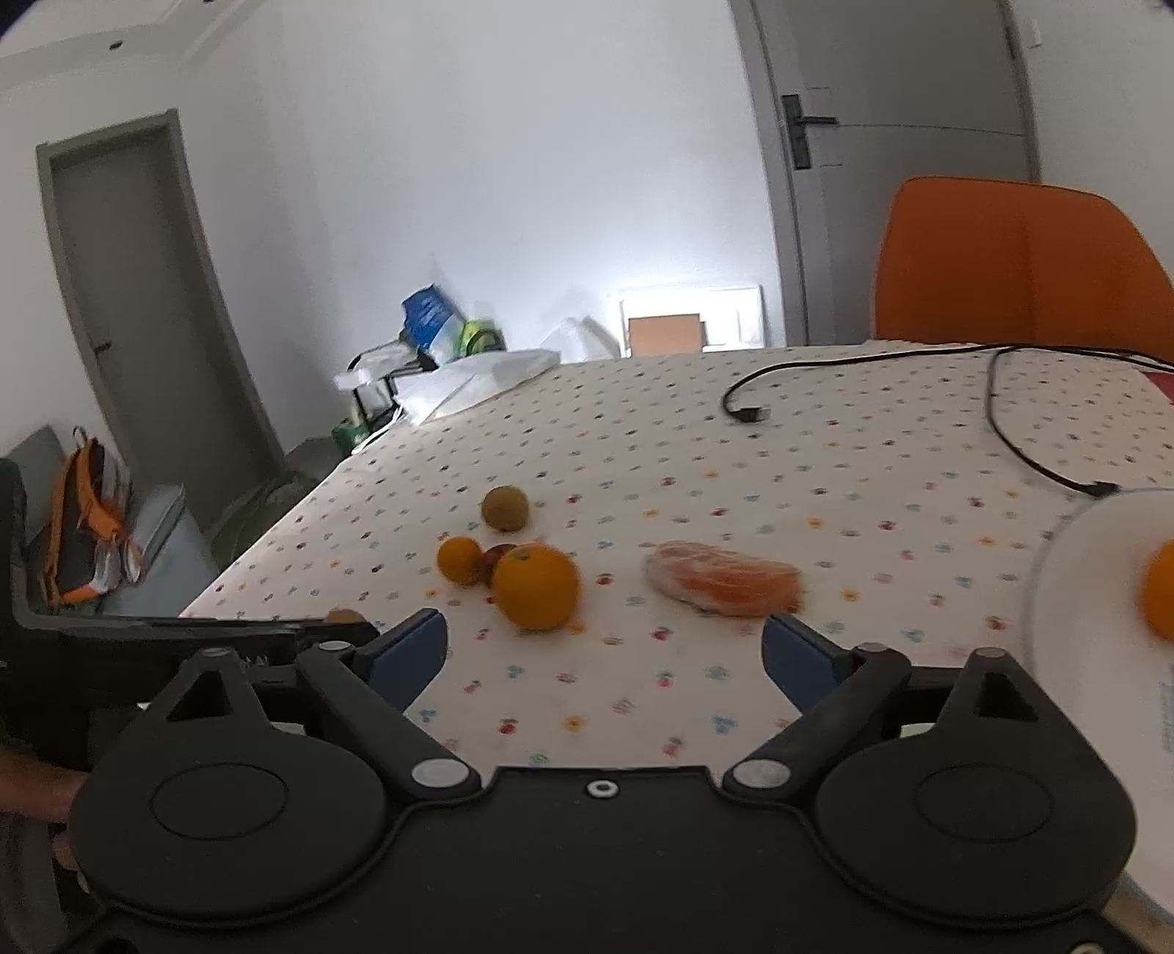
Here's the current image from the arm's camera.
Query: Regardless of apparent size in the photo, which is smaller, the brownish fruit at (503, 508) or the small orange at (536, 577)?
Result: The brownish fruit
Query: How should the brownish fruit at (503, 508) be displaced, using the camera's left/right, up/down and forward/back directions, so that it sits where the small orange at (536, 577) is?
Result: 1.1 inches right, then 1.0 inches down, then 3.1 inches back
